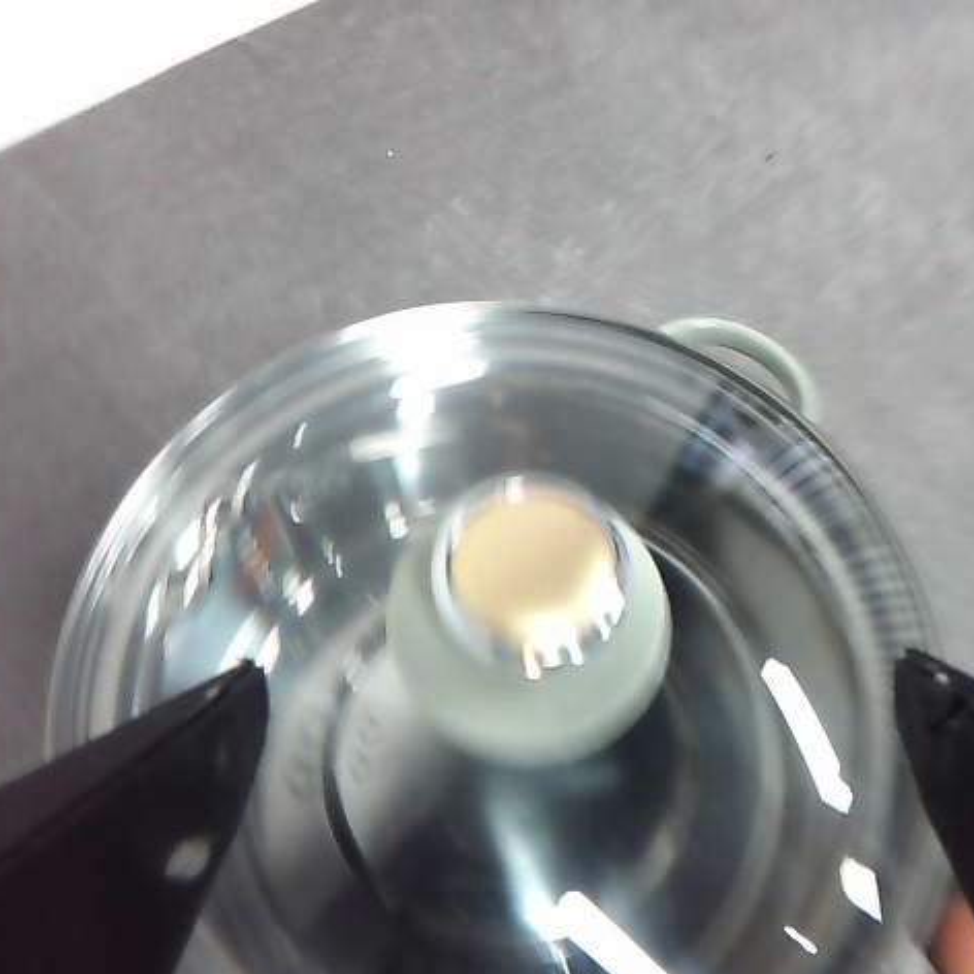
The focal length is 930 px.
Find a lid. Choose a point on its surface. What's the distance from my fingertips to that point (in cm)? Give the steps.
Where the fingertips would meet: pixel (581, 685), depth ≈ 13.3 cm
Lid: pixel (574, 613), depth ≈ 21.5 cm
Ahead = object depth − fingertip depth = 21.5 − 13.3 = 8.2 cm
Right of the fingertips ≈ -0.2 cm
Down from the fingertips ≈ 0.0 cm
Straight-line distance = √(ahead² + right² + down²) = √(8.2² + (-0.2)² + 0.0²) = 8.2 cm
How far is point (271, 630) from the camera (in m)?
0.302
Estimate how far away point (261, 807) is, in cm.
30.1
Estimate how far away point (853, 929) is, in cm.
24.9
